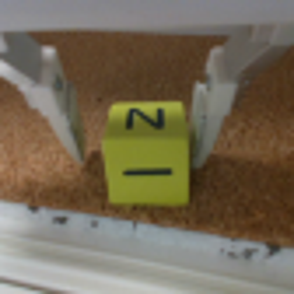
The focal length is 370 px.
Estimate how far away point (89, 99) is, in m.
0.259
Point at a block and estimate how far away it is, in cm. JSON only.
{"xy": [145, 145], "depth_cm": 14.8}
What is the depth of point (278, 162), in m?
0.186
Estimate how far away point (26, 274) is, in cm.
14.6
